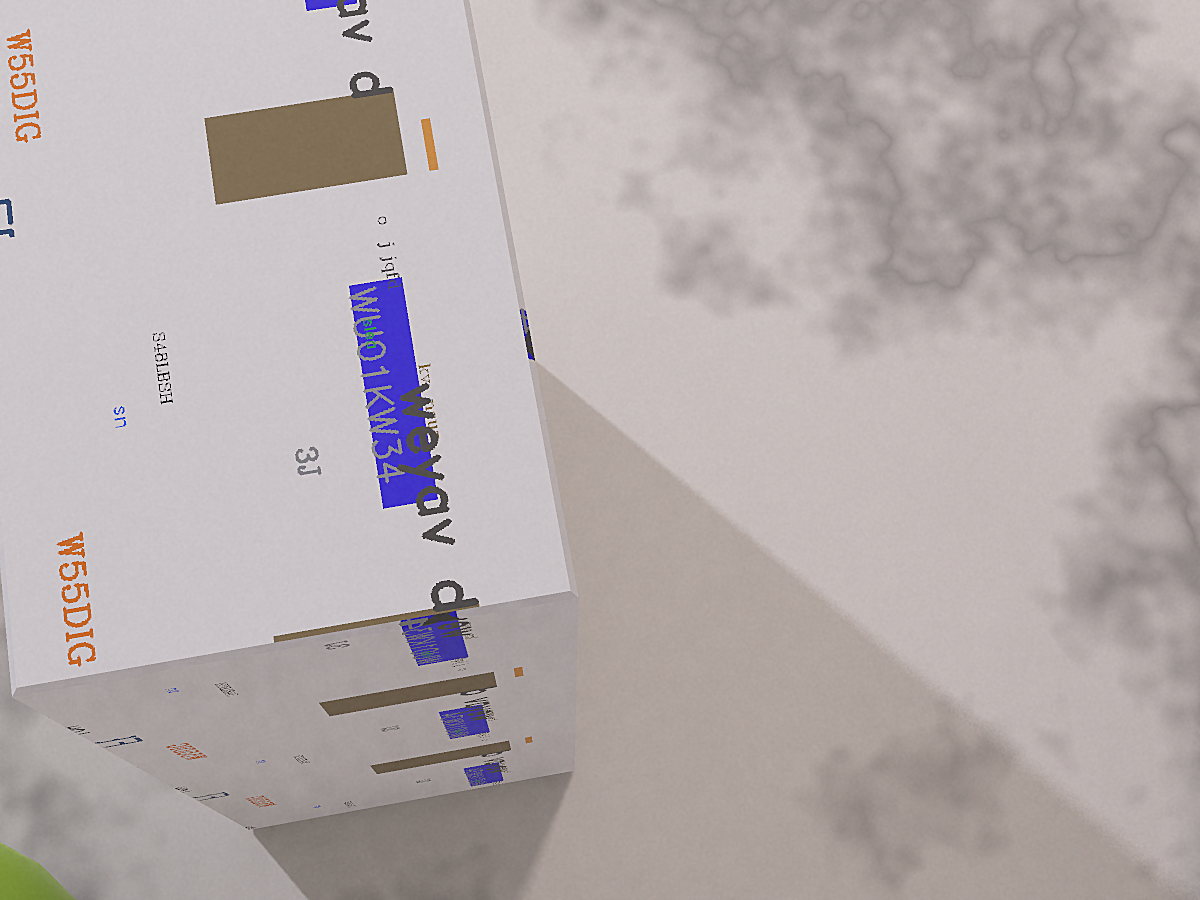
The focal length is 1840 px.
Say the depth of the box at (274,406).
a: 0.362 meters b: 0.129 meters c: 0.607 meters d: 0.216 meters
d
Please report the distance between the lens and pixel (372,293).
a: 0.061 meters b: 0.220 meters c: 0.116 meters d: 0.032 meters
b
hey which is further back, pixel (263,230) or pixel (993,846)
a: pixel (993,846) b: pixel (263,230)
a
Compute the norm of the vector from pixel (263,230) to pixel (333,521).
a: 0.038 meters b: 0.018 meters
a
what is distance of pixel (67,317) to the camera
a: 0.832 meters b: 0.426 meters c: 0.219 meters d: 0.112 meters
c
Depth of pixel (333,521) from the viewer?
a: 0.414 meters b: 0.809 meters c: 1.582 meters d: 0.212 meters
d
